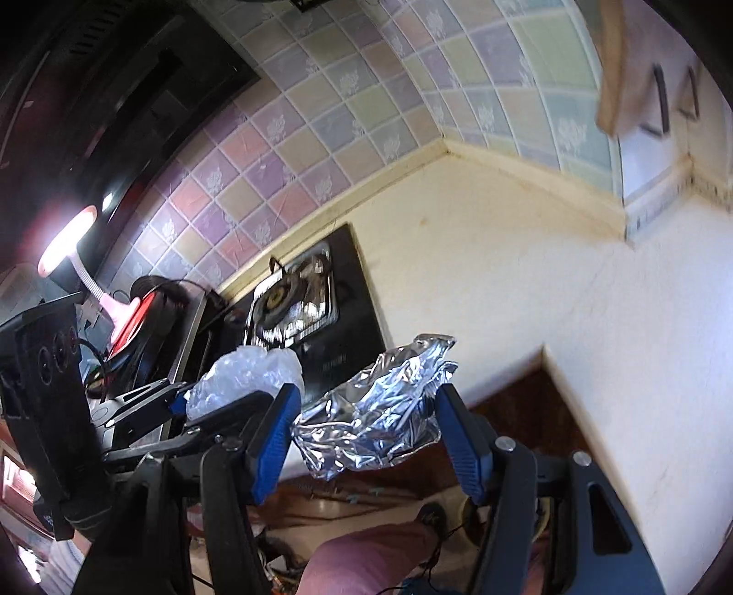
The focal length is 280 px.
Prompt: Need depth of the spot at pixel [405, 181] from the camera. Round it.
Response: The depth is 24 inches.

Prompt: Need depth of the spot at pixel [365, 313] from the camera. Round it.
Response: The depth is 15 inches.

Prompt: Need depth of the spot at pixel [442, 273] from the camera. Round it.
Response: The depth is 14 inches.

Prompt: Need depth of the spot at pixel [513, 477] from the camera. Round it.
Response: The depth is 2 inches.

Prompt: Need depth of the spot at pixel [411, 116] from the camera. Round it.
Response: The depth is 22 inches.

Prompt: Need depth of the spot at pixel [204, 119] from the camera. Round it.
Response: The depth is 16 inches.

